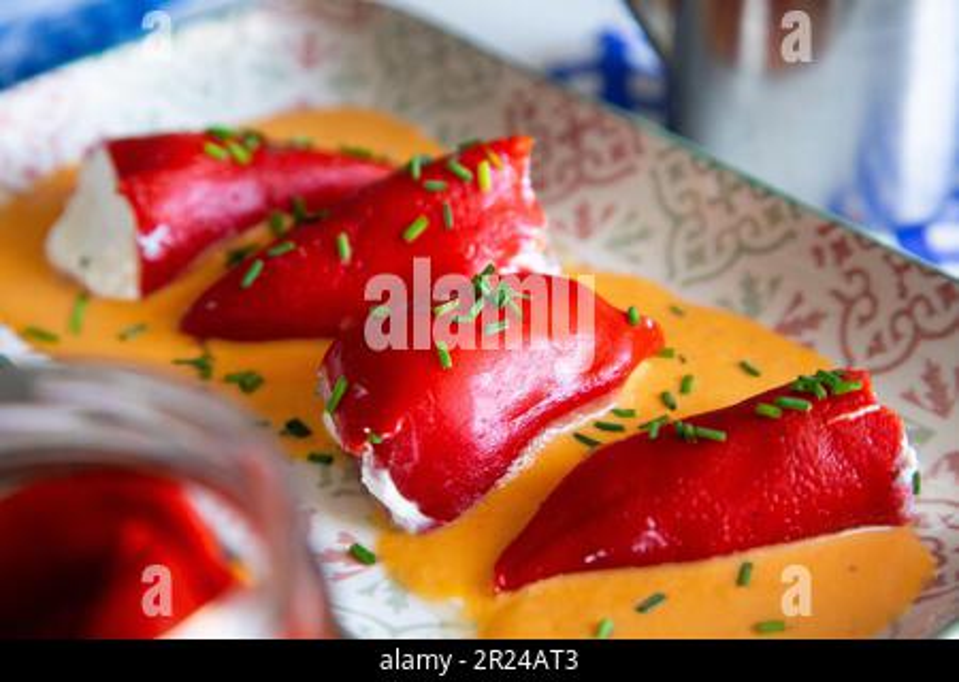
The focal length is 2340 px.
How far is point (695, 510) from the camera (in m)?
0.455
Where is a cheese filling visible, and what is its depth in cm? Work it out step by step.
Pixel: (99, 233)
Endpoints: (90, 154), (105, 297)
Size in pixels = √((105 − 90)² + (297 − 154)²) = 144 px
Physical size ≈ 3.4 cm
Depth = focal length × physical size ÷ size in pixels = 2340 × 3.4 ÷ 144 = 55.2 cm
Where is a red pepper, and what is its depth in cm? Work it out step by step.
Pixel: (721, 486)
Endpoints: (499, 559), (904, 440)
Size in pixels = √((904 − 499)² + (559 − 440)²) = 422 px
Physical size ≈ 8.3 cm
Depth = focal length × physical size ÷ size in pixels = 2340 × 8.3 ÷ 422 = 46.0 cm
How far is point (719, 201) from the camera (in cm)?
54.5
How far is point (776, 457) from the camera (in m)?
0.459
